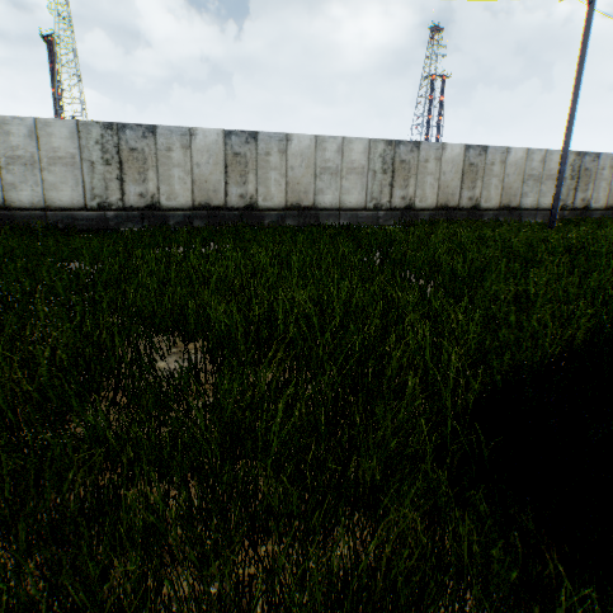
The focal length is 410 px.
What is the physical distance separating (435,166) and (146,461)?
18586 millimetres

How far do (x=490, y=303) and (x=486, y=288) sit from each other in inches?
43.2

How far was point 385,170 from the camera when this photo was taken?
17.4 m

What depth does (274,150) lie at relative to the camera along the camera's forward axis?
15.5 metres

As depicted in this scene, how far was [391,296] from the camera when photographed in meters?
6.30

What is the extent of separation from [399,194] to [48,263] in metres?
14.4

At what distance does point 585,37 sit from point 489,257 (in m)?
10.8

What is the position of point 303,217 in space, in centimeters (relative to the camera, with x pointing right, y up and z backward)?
(-12, 370, -1665)

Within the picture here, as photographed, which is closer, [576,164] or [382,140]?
[382,140]

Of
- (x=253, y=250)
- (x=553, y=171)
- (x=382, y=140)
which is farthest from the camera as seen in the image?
(x=553, y=171)

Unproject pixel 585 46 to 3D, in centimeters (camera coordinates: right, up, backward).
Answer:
(960, 898, -1398)

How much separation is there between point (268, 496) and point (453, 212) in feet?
63.4

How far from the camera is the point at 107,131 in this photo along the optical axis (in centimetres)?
1324

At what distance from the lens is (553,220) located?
15734 millimetres

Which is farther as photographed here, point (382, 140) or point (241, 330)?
point (382, 140)

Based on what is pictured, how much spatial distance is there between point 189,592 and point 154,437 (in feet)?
4.14

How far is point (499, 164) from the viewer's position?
19.4 meters

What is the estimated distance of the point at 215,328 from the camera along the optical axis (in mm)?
4507

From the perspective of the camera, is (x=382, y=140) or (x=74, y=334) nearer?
(x=74, y=334)

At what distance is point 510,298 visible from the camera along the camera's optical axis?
6030 millimetres

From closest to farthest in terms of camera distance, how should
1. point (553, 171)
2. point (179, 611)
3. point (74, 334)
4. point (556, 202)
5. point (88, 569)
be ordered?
1. point (179, 611)
2. point (88, 569)
3. point (74, 334)
4. point (556, 202)
5. point (553, 171)

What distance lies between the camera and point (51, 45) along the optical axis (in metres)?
65.8

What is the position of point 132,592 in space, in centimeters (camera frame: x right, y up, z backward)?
(-79, -128, -187)
